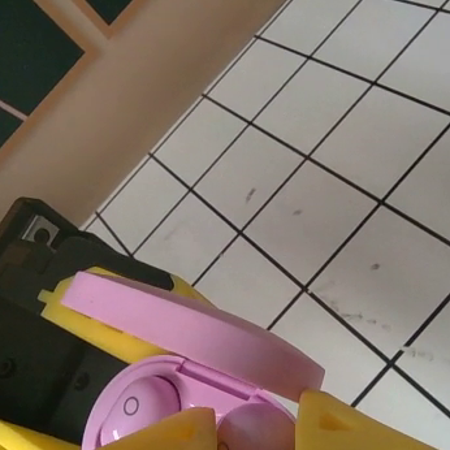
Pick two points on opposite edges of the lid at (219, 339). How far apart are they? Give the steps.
Physical span ≈ 5.4 cm
Edges: (73, 281), (322, 381)
Apparent span = √((322 − 73)² + (381 − 281)²) = 268 px
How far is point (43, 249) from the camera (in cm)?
15.7
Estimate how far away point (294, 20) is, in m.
0.624
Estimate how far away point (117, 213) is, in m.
0.625
